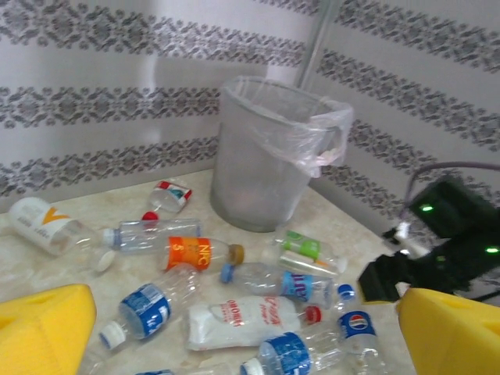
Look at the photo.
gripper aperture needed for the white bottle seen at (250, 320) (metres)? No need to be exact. Approximately 0.07 metres
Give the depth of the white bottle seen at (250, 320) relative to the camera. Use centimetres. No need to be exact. Approximately 47 centimetres
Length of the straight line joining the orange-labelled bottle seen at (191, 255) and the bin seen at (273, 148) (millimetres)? Approximately 237 millimetres
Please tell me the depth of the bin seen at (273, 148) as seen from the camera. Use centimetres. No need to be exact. Approximately 56 centimetres
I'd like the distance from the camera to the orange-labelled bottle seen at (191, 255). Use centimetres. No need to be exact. Approximately 53 centimetres
